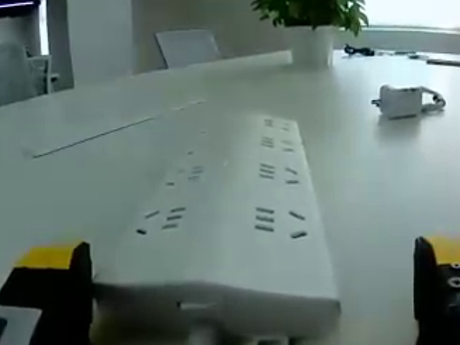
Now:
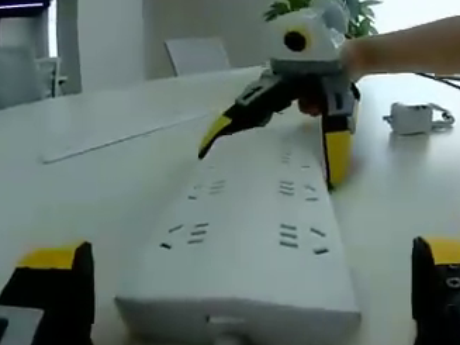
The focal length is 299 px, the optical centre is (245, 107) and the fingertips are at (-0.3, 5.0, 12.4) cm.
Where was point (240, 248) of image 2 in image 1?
[215, 231]
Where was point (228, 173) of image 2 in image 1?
[207, 158]
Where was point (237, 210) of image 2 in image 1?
[215, 193]
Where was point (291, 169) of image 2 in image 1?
[273, 153]
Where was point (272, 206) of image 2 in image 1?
[250, 189]
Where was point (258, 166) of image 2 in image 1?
[237, 151]
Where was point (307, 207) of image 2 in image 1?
[286, 190]
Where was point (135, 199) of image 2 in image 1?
[121, 189]
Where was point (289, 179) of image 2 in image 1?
[269, 162]
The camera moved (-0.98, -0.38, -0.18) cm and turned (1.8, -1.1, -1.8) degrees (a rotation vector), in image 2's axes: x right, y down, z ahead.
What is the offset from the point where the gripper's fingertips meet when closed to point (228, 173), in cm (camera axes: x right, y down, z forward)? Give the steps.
Same point in image 1: (207, 158)
Lens distortion: small
Corrected for the turn = (207, 158) rotated by (-1.8, 1.1, 1.8) degrees = (211, 166)
Disparity in x = 211 - 228 = -17 px
Pixels from centre = 211 - 245 = -34 px
Depth = (focal length * move right - pixels from centre * move ahead) / disparity = (299 * (-0.98) - (-34) * (-0.18)) / (-17) = (-293.02 - 6.12) / (-17) = -299.14 / (-17) = 17.6 cm
Right of the camera = (x - centre x) * depth / focal length = (228 - 245) * 17.6 / 299 = -1.0 cm
Down from the camera = (y - centre y) * depth / focal length = (173 - 107) * 17.6 / 299 = 3.9 cm
From the fingertips = (right, down, depth) - fingertips = (-1.0, 3.9, 17.6) - (-0.3, 5.0, 12.4) = (-0.7, -1.1, 5.2) cm
Would the fingertips close on that exact spot? no
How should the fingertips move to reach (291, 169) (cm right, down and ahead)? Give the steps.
Same point in image 1: (273, 153)
Lens distortion: small
Corrected for the turn = (273, 153) rotated by (-1.8, 1.1, 1.8) degrees = (277, 164)
Disparity in x = 277 - 291 = -14 px
Pixels from centre = 277 - 245 = 32 px
Depth = (focal length * move right - pixels from centre * move ahead) / disparity = (299 * (-0.98) - 32 * (-0.18)) / (-14) = (-293.02 - (-5.76)) / (-14) = -287.26 / (-14) = 20.5 cm
Right of the camera ~ 3.3 cm
Down from the camera ~ 4.4 cm
From the fingertips = (right, down, depth) - fingertips = (3.3, 4.4, 20.5) - (-0.3, 5.0, 12.4) = (3.6, -0.6, 8.1) cm
Would the fingertips close on that exact spot? no
